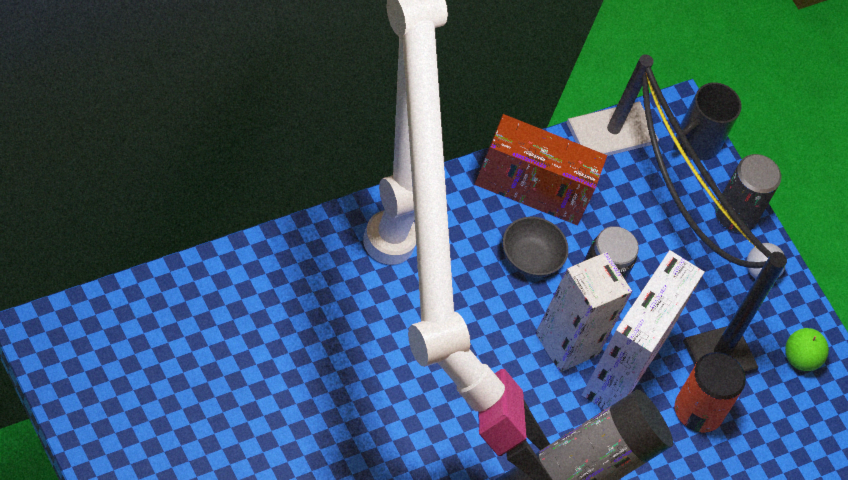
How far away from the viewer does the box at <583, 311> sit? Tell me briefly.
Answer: That's 14 feet.
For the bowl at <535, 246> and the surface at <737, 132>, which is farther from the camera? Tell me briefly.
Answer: The surface at <737, 132>, by depth.
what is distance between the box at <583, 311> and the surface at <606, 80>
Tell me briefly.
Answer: It's about 5 feet.
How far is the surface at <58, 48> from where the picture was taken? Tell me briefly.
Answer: 14 feet, roughly.
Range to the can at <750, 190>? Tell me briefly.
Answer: It's about 15 feet away.
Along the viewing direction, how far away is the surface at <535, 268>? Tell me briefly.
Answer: About 14 feet from the camera.
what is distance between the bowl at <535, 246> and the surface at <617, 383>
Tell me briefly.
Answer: ~1 foot
